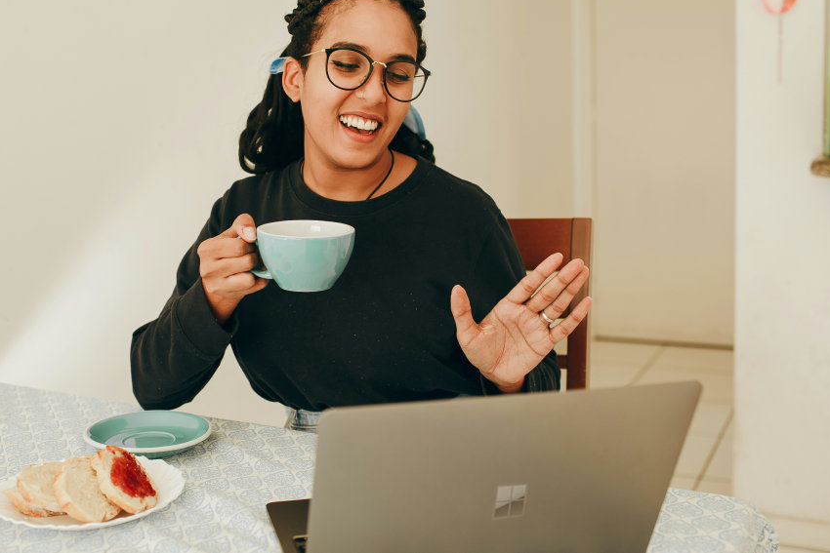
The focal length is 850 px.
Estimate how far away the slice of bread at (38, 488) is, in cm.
89.8
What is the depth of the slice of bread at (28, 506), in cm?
88.9
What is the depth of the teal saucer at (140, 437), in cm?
113.3
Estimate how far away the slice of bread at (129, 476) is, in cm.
90.2
